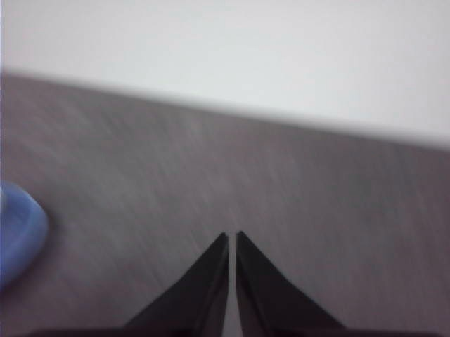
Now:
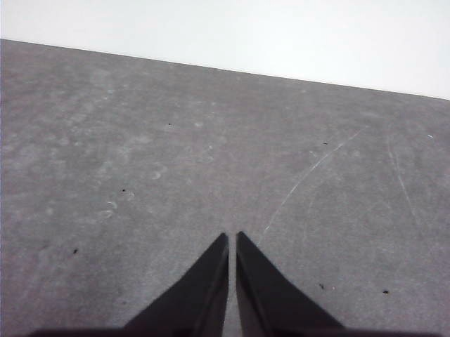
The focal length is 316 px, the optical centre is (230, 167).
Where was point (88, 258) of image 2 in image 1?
hidden
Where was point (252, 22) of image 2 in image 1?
[336, 76]
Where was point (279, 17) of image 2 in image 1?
[365, 72]
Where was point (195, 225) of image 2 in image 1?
hidden
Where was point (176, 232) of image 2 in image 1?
hidden
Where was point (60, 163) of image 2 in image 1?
[157, 202]
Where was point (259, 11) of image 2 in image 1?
[344, 66]
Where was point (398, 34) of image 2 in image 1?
out of view
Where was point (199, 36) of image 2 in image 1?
[283, 87]
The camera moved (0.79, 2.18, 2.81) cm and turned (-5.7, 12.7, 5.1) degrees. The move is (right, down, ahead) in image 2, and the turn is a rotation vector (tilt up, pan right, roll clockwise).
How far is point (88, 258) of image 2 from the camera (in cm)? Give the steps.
Match in image 1: hidden, so can't triangulate
Depth: about 24.5 cm
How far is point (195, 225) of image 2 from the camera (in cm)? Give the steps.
Match in image 1: hidden, so can't triangulate
Depth: about 28.9 cm
